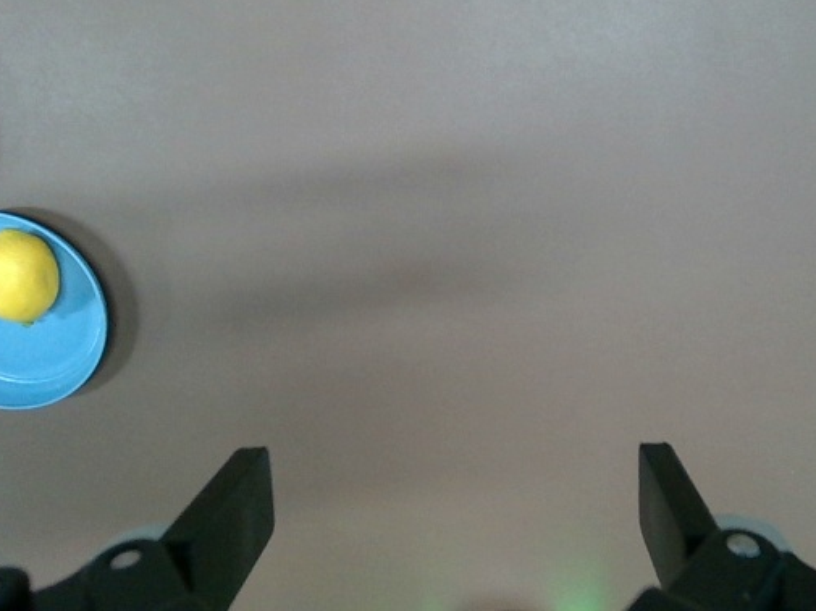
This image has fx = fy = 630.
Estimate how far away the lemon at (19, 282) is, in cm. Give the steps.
Actual size ≈ 8.4 cm
Opposite edges: (19, 230), (19, 322)
Apparent size = 322 − 230 = 92 px
Depth = focal length × actual size ÷ apparent size = 630 × 8.4 ÷ 92 = 57.5 cm
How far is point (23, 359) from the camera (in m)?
0.622
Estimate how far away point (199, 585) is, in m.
0.113
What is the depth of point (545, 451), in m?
0.646
